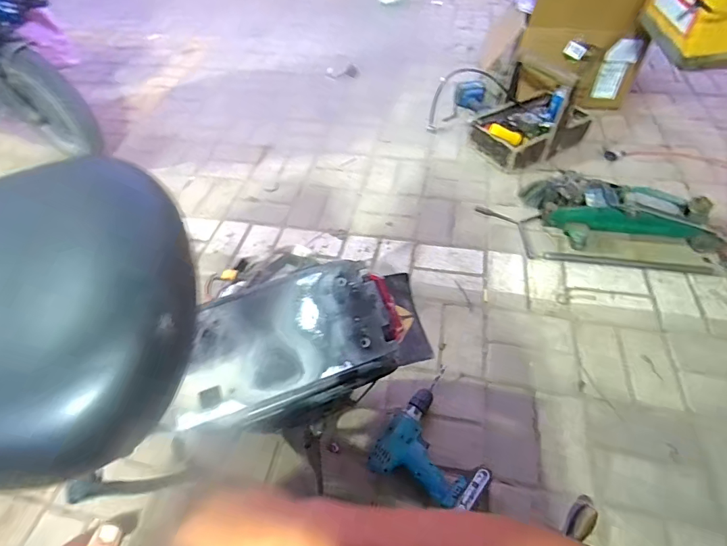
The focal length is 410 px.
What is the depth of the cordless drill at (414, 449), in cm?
79.5
